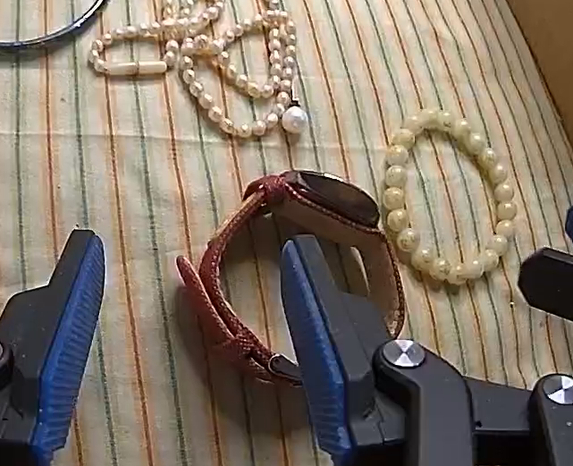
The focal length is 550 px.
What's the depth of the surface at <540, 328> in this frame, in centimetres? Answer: Around 19.5 centimeters
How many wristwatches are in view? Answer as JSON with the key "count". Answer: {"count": 1}
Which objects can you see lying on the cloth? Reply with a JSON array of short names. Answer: ["pearl necklace", "wristwatch", "beaded bracelet", "dark curved band"]
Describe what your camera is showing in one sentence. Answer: Black and blue gripper fingers are over a striped cloth with a red-strapped watch, a pale beaded bracelet, a string of pearls and part of a dark curved band on it.
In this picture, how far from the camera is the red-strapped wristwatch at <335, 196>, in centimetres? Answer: Around 15.3 centimeters
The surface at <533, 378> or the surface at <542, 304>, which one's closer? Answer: The surface at <542, 304>
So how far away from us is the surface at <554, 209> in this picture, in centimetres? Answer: Around 21.0 centimeters
